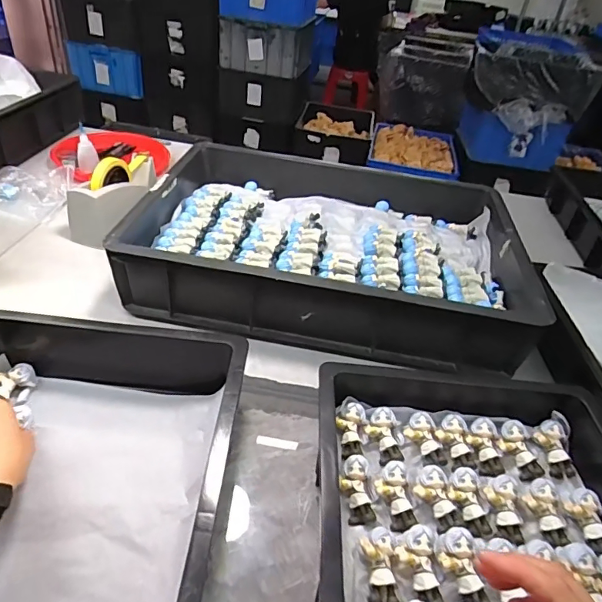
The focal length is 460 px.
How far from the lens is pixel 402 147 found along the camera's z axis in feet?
5.965

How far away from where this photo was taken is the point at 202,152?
0.872 m

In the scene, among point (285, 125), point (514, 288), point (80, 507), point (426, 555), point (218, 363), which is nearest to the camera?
point (426, 555)

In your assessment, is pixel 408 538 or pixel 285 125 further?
pixel 285 125

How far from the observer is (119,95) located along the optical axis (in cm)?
209.8

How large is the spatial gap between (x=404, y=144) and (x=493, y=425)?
155.1 centimetres

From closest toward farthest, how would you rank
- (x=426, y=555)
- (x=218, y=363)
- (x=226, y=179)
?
(x=426, y=555) → (x=218, y=363) → (x=226, y=179)

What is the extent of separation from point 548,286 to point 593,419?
21.0 centimetres

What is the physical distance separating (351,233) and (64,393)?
0.502 metres

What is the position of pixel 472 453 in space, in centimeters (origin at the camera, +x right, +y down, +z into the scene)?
(17.5, 15.6, 48.0)

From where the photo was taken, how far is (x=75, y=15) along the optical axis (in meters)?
1.930

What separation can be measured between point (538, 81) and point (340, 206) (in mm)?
1003

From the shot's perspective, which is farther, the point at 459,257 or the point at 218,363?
the point at 459,257

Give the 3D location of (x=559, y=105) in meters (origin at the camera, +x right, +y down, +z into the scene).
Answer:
(0.768, -0.581, 1.388)

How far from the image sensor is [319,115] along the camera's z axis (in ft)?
6.577

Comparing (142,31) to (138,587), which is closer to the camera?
(138,587)

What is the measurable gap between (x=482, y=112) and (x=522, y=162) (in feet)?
0.801

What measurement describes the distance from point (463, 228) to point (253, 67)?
142.9 centimetres

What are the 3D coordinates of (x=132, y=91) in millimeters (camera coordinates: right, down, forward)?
(-763, -947, 2080)

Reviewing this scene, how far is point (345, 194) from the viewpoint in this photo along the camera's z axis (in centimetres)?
86.5

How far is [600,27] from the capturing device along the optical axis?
198.4 cm

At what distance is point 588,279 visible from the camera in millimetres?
615

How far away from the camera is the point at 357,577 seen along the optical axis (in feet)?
1.277
